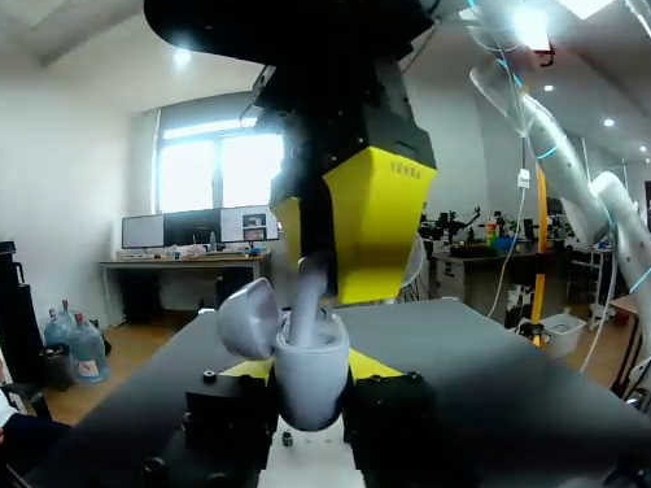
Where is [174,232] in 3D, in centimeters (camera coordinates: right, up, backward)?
(-151.1, 11.5, -244.4)

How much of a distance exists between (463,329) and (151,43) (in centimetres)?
278.3

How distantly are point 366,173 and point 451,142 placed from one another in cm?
325.8

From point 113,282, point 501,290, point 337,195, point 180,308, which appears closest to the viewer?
point 337,195

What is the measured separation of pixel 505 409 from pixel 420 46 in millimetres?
2977

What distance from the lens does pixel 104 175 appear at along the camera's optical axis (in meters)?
2.12

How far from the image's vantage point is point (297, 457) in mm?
195

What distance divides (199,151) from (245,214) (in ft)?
3.68

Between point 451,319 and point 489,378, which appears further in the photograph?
point 451,319

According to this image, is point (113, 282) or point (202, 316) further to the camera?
point (113, 282)

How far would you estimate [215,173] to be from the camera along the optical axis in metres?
2.84

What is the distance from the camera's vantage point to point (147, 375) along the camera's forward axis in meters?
0.32

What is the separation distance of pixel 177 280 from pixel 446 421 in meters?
3.06

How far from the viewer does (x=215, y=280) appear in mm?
2721

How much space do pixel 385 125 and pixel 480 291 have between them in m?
1.63

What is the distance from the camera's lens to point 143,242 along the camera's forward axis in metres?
2.40

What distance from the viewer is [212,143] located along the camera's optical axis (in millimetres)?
2822

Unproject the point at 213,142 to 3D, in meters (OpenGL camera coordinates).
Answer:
(-1.284, 1.189, -2.820)

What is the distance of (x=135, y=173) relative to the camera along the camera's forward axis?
2.65 meters

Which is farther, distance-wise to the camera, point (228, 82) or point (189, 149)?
point (189, 149)

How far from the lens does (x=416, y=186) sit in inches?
2.73

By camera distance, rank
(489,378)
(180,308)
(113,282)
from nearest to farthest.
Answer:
(489,378), (113,282), (180,308)

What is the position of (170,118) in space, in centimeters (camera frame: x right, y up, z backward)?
(-187.1, 155.0, -269.8)
